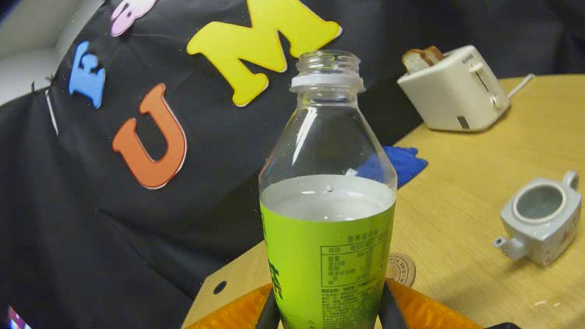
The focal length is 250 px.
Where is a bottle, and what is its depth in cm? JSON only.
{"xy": [326, 178], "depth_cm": 8.8}
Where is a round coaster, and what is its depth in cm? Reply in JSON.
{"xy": [399, 262], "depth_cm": 28.5}
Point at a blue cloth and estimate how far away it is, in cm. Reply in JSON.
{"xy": [409, 164], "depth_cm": 47.7}
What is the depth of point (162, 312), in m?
0.578
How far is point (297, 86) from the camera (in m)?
0.095
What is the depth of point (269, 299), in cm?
11.8
